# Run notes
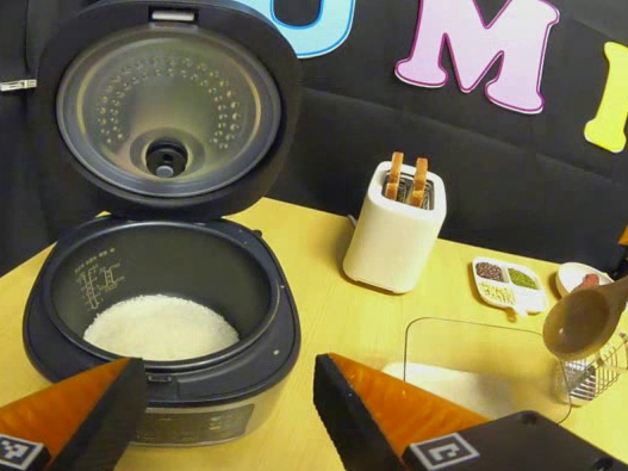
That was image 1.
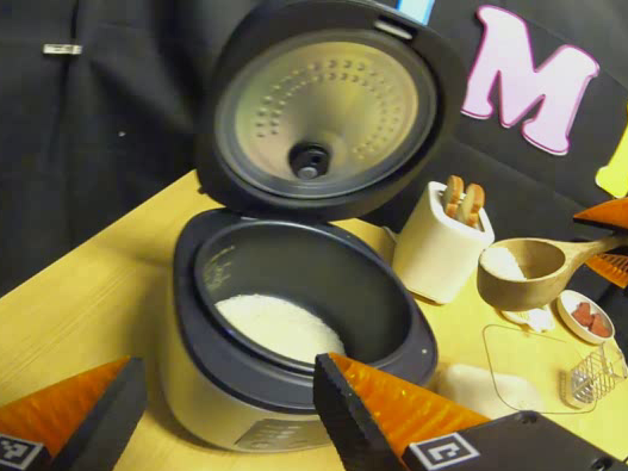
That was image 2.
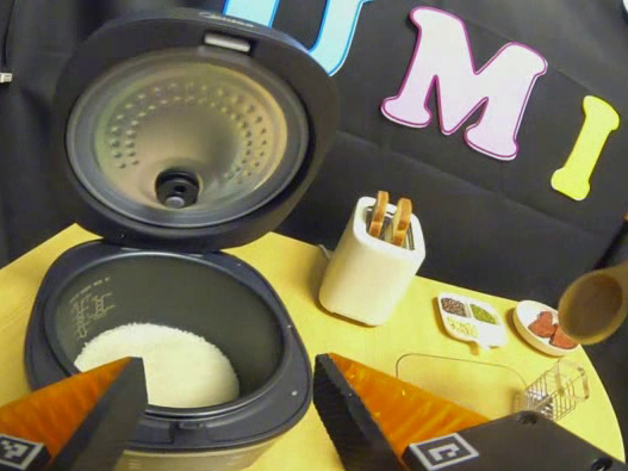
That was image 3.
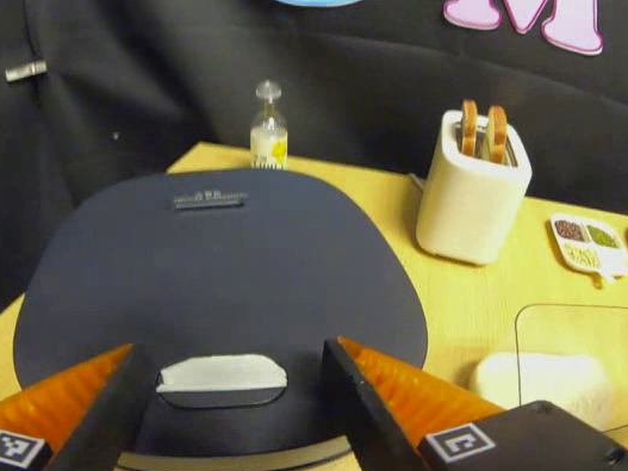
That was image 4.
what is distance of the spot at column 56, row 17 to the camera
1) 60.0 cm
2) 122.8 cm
1
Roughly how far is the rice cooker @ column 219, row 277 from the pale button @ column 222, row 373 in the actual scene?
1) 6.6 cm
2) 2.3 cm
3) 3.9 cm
1
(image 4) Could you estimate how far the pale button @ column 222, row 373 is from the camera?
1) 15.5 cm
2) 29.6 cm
1
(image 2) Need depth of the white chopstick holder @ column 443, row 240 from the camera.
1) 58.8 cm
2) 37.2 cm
1
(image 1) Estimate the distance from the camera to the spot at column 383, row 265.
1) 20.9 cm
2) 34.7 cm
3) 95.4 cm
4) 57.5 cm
4
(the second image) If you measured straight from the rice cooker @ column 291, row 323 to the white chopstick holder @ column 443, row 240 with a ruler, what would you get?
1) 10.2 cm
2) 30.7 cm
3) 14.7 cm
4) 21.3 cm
2
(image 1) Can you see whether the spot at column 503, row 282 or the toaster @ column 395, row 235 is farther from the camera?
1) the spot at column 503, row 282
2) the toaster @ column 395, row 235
1
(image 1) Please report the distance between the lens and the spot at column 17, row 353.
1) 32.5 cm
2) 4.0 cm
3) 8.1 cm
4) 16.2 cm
1
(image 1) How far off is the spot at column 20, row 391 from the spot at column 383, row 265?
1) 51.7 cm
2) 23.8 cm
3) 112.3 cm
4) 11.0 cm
1
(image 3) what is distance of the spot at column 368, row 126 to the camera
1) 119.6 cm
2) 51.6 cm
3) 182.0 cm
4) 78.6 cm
4
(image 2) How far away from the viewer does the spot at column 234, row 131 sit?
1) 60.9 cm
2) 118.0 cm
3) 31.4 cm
3
